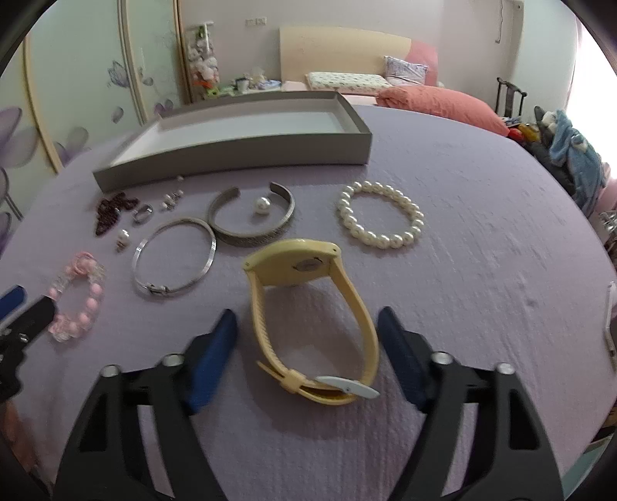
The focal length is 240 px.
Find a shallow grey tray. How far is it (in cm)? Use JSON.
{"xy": [266, 129], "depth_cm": 28.6}
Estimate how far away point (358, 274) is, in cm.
14.2
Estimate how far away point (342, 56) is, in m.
1.526
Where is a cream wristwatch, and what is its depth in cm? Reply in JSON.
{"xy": [294, 261], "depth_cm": 11.0}
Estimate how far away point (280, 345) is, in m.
0.114
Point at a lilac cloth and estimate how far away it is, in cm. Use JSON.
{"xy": [506, 275], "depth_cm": 13.7}
